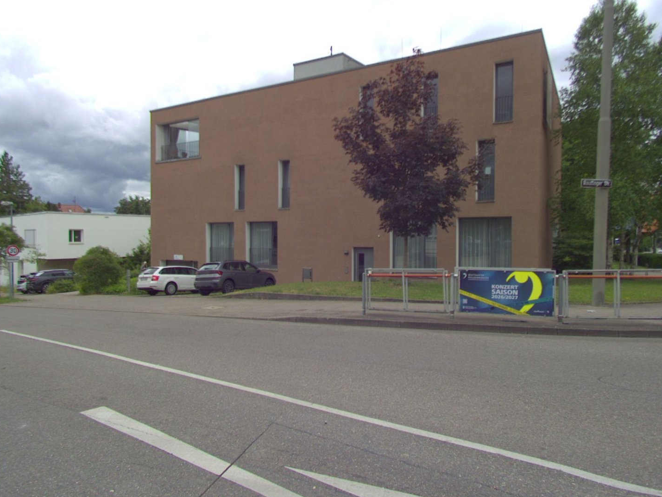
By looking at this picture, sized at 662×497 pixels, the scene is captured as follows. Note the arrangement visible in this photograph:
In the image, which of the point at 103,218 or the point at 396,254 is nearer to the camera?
the point at 396,254

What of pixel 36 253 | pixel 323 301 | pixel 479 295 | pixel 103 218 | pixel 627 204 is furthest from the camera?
pixel 103 218

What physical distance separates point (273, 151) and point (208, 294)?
9.22m

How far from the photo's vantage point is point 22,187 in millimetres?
77773

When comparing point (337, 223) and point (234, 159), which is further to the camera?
point (234, 159)

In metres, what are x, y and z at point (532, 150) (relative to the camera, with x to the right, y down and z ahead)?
(8.05, -3.82, 18.85)

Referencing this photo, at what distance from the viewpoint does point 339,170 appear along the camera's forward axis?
2311 cm

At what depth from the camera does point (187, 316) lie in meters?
12.7

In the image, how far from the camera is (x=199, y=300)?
17263 mm

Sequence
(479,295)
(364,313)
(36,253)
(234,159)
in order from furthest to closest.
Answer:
(36,253)
(234,159)
(364,313)
(479,295)

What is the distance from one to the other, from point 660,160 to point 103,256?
28919 millimetres

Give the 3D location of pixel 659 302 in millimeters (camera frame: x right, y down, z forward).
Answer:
(8288, 1313, 12046)

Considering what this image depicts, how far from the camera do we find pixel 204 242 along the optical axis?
2768 centimetres

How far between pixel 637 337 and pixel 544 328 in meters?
1.45

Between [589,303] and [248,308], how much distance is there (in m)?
9.21

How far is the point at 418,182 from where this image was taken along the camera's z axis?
14801mm

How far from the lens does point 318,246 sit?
2382cm

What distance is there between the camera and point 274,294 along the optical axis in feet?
53.8

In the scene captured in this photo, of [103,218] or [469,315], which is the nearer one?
[469,315]

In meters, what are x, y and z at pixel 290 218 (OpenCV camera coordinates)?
(-2.19, -1.57, 24.59)

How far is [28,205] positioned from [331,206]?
6852cm

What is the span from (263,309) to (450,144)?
27.0ft

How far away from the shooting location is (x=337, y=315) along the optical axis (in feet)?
35.4
